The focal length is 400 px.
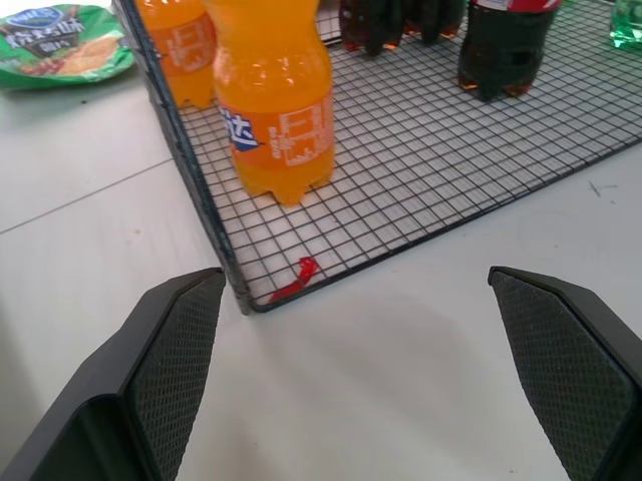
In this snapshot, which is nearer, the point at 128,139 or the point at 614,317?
the point at 614,317

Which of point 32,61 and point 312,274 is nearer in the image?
point 312,274

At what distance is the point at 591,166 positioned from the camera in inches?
9.87

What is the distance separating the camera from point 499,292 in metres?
0.103

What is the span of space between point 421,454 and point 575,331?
0.322 feet

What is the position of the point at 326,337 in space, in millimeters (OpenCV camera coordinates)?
(3, 44, 184)

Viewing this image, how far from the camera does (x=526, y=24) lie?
0.256m

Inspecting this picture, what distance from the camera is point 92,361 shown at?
0.208 ft

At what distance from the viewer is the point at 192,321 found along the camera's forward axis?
83 millimetres

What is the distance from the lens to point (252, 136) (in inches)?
8.11

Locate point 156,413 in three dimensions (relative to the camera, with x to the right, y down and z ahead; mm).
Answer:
(-27, 28, 65)

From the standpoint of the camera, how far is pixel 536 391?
0.272 ft

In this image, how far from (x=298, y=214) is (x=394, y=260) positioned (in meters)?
0.066

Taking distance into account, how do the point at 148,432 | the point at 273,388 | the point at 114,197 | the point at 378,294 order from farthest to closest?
the point at 114,197 > the point at 378,294 > the point at 273,388 > the point at 148,432

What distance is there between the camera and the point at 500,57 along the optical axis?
275 mm

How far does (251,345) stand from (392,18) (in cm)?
29.4

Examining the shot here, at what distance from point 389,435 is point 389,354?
3.5 cm

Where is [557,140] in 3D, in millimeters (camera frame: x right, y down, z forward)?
(163, -70, 270)

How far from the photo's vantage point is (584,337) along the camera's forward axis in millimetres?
67

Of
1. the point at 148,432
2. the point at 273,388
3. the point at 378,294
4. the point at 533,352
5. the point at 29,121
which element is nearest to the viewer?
the point at 148,432

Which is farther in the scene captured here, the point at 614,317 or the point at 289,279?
the point at 289,279

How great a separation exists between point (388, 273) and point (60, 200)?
0.216 metres

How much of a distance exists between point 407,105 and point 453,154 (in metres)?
0.070
